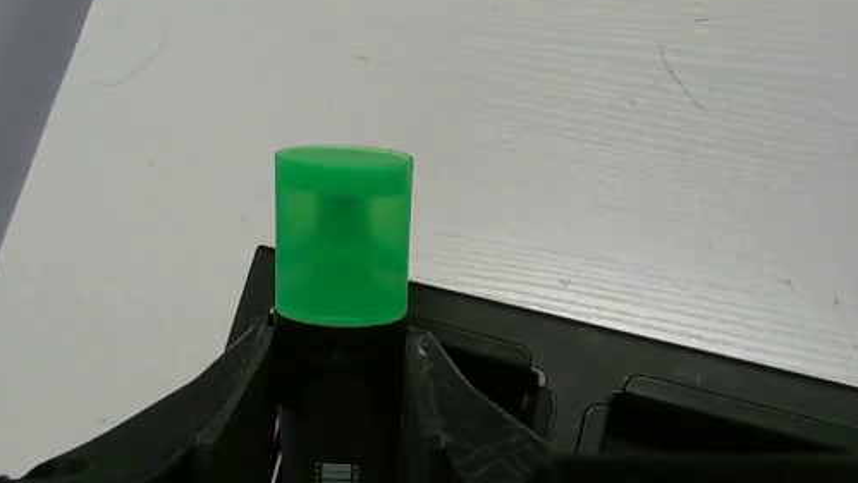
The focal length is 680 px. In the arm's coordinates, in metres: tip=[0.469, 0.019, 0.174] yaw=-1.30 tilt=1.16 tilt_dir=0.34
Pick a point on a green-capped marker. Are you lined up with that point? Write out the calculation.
Green-capped marker: pixel (341, 195)
Going straight down, the gripper lands at: (341, 345)
Error right in the picture ≈ 0.005 m
Error up in the picture ≈ 0.023 m
Picture right, in the arm's axes = (cos(yaw), sin(yaw)) = (cos(-1.30), sin(-1.30)) = (0.267, -0.964)
Picture up, in the arm's axes = (-sin(yaw), cos(yaw)) = (0.964, 0.267)
Move = error right · picture right + error up · picture up = 0.005 · (0.267, -0.964) + 0.023 · (0.964, 0.267) = (0.024, 0.001) m
Target = tip + move = (0.469, 0.019) + (0.024, 0.001) = (0.493, 0.020) m
Distance to move = √(0.024² + 0.001²) = 0.024 m
Lined up (within 0.02 m)? 0.024 ≥ 0.02, so no
